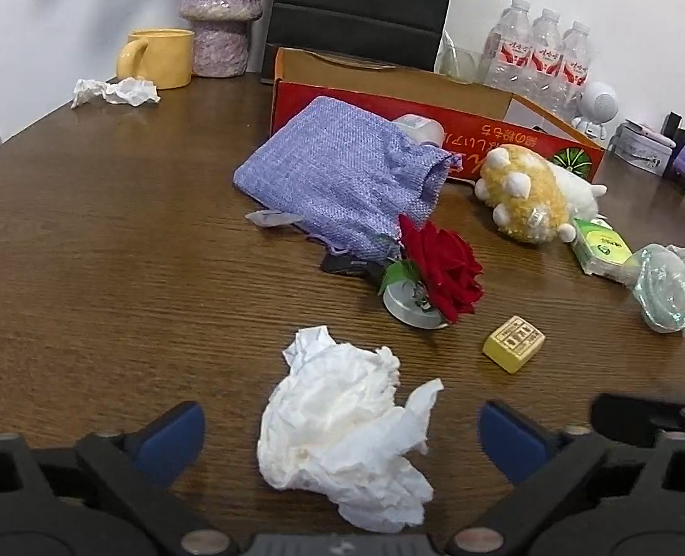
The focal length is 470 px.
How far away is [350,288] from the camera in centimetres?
25.6

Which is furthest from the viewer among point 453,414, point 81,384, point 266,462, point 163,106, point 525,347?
point 163,106

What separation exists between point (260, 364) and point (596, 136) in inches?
32.50

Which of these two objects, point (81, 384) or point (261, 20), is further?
point (261, 20)

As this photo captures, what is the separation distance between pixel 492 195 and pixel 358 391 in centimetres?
25.8

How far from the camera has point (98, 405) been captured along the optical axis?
0.16 meters

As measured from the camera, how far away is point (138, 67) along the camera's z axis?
0.53 m

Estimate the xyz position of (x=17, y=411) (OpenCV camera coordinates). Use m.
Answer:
(-0.130, 0.052, 0.149)

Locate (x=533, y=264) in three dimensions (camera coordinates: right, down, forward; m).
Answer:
(0.138, -0.010, 0.319)

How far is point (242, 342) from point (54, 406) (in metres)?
0.09

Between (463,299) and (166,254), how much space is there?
0.536 feet

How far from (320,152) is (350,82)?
312 mm

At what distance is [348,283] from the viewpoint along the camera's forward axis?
0.853 ft

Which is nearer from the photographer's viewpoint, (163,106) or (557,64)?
(163,106)

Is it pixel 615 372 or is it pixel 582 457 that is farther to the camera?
pixel 615 372

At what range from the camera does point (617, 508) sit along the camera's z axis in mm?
59

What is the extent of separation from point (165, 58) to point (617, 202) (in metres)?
0.61

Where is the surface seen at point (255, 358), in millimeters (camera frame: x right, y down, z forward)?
(-38, 35, 201)

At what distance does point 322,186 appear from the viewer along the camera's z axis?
11.24 inches

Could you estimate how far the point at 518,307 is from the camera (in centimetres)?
27.0

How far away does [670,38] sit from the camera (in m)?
0.69

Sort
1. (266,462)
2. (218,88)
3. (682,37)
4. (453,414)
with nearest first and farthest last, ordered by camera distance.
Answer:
(266,462) < (453,414) < (218,88) < (682,37)

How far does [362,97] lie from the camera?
35.6 centimetres
